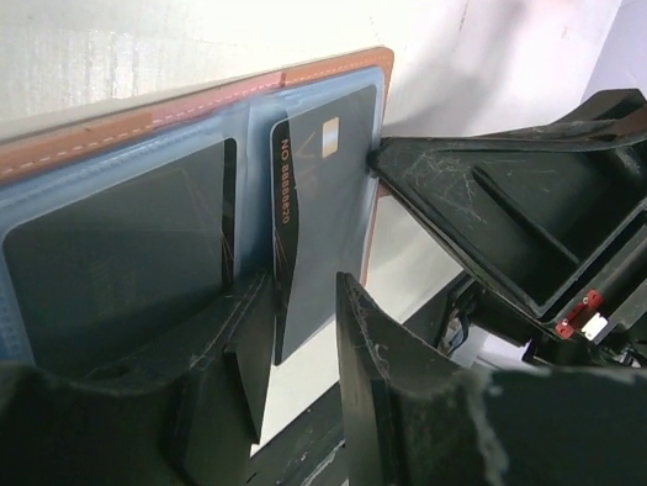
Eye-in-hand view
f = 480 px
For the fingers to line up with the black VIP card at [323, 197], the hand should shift 0.7 cm to the right.
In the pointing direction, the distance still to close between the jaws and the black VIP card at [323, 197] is 2.4 cm.
